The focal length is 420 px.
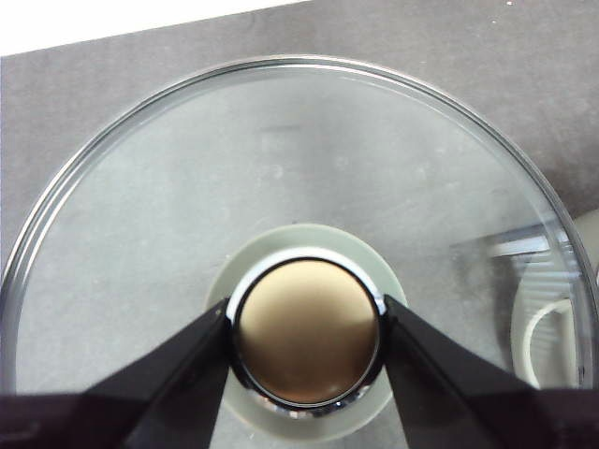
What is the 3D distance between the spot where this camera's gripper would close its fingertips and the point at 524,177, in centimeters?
10.3

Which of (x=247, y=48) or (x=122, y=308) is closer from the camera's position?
(x=122, y=308)

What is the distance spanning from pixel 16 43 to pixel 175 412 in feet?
1.898

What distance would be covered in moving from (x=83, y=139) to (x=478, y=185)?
0.431 metres

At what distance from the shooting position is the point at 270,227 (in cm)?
43.6

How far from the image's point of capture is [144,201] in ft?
1.479

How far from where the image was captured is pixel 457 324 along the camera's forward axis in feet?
1.306

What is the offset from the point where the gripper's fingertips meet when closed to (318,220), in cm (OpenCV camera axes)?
(1.3, -3.2, 30.2)

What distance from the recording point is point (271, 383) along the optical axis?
108 mm

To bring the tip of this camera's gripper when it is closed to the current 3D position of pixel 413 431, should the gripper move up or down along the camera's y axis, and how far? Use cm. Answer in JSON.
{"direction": "down", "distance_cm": 2.2}

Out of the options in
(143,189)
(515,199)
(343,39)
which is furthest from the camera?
(343,39)

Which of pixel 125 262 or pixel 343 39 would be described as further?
pixel 343 39

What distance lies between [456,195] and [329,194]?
12.8cm

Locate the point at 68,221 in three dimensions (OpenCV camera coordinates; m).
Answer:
(-0.251, -0.004, 0.452)

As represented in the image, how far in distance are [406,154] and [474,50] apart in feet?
0.488

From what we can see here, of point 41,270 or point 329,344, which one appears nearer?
point 329,344

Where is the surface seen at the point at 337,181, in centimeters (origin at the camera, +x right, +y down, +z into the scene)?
(3.2, -4.6, 44.5)

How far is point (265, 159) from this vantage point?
45.5 centimetres

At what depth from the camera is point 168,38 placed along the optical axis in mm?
511

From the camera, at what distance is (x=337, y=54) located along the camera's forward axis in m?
0.491

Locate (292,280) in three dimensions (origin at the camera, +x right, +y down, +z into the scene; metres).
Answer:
(-0.004, 0.015, 0.112)

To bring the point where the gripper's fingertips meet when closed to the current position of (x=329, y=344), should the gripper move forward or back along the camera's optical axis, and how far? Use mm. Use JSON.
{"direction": "back", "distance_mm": 23}

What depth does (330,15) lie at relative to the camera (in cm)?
50.4

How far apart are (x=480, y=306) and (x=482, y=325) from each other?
0.059ft

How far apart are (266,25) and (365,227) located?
274mm

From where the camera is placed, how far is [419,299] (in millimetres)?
407

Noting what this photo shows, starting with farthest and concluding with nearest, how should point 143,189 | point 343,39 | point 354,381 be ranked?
point 343,39 → point 143,189 → point 354,381
